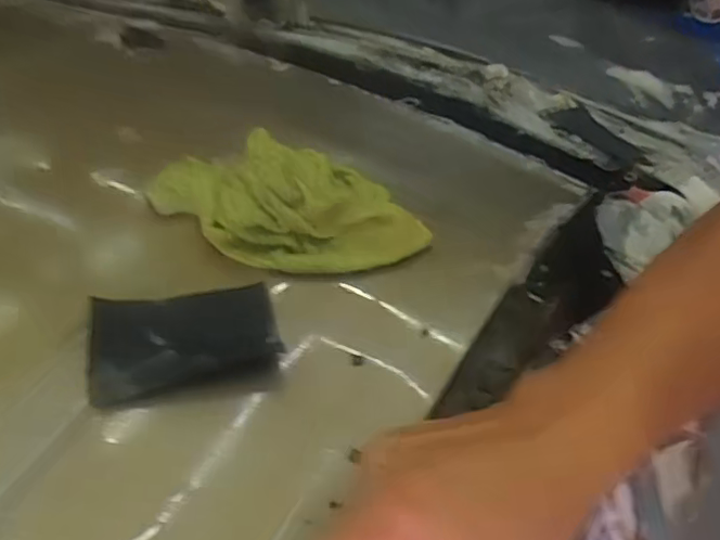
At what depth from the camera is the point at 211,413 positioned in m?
0.366

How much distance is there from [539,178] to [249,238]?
0.310 metres

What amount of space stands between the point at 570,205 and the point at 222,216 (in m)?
0.323

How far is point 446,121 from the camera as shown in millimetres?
682

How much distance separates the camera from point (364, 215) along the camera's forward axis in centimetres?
44.9

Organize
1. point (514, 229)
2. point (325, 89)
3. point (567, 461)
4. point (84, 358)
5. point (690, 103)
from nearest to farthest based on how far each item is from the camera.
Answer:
point (567, 461), point (84, 358), point (514, 229), point (325, 89), point (690, 103)

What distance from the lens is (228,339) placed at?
0.393 m

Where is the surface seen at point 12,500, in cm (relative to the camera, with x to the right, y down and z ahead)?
(-17.5, 11.6, 31.4)

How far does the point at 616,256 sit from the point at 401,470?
1.072 feet

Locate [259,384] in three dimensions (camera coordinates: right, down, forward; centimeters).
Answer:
(-6.1, 7.0, 38.2)

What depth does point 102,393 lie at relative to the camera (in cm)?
35.4

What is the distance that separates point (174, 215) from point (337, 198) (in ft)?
0.422

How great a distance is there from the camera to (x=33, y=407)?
0.352 meters

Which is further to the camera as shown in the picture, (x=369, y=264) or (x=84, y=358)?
(x=369, y=264)

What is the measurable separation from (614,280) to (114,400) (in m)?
0.369

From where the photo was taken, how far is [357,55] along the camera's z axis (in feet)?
2.823

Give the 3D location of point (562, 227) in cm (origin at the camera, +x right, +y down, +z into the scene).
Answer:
(17.4, -3.7, 53.5)

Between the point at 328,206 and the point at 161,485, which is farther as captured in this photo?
the point at 328,206

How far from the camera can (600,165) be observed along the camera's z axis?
691 mm

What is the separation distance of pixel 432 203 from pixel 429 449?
0.313 metres

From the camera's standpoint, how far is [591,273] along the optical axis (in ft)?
1.608

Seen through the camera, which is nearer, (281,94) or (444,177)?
(444,177)

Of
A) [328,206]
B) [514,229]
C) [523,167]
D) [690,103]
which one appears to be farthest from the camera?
[690,103]
